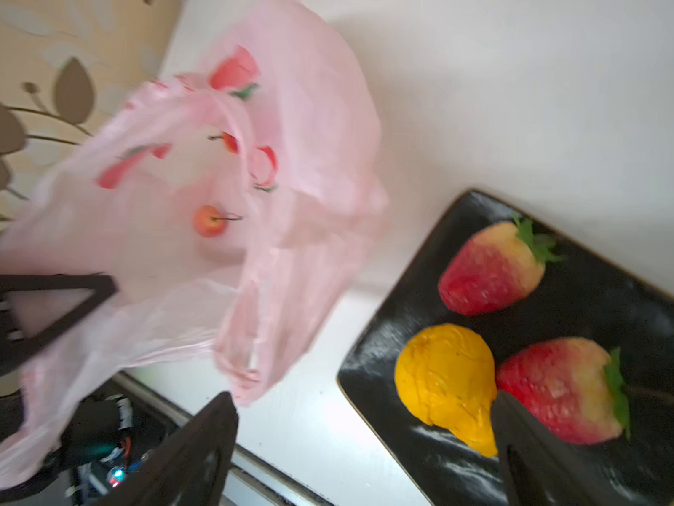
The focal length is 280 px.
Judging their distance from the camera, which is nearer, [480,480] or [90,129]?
[480,480]

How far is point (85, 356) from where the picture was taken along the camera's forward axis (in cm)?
22.8

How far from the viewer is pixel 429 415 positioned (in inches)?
6.86

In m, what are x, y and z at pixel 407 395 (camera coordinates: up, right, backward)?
(-0.086, 0.046, -0.182)

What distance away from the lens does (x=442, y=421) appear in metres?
0.174

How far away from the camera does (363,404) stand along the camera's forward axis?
0.239 meters

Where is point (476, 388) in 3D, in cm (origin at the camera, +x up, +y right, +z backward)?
(-7.8, 8.7, -17.0)

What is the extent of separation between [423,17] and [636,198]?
0.283 meters

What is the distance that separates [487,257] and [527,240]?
0.091ft

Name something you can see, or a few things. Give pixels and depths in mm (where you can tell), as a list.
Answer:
- square black plate (605, 284): 176 mm
- bag (299, 131)
- yellow pear (447, 381): 168 mm

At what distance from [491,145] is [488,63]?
0.289 ft

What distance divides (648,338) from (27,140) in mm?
841

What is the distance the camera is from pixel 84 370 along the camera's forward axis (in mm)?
219

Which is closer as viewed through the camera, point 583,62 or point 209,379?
point 583,62

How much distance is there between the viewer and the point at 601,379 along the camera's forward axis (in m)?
0.144

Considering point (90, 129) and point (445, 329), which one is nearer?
point (445, 329)

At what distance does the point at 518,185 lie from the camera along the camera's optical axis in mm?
231

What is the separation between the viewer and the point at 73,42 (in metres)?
0.558
